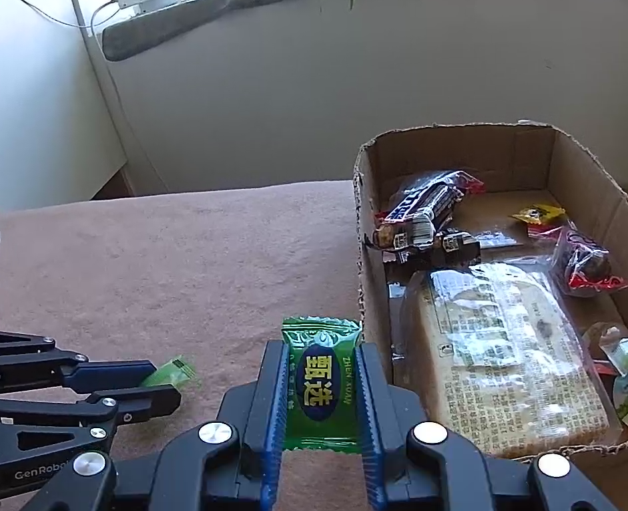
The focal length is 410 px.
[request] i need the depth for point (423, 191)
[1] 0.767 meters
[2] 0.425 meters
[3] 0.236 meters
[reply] 3
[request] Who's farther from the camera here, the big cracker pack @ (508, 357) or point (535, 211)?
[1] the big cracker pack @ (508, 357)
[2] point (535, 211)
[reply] 2
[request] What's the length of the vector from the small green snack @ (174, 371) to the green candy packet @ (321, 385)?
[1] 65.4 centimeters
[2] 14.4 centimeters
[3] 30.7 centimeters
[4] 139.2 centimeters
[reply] 2
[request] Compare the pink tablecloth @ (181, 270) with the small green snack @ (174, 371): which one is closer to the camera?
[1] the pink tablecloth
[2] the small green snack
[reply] 2
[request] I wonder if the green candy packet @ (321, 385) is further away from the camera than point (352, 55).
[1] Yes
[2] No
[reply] 2
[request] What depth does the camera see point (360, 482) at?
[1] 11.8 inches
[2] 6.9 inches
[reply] 2
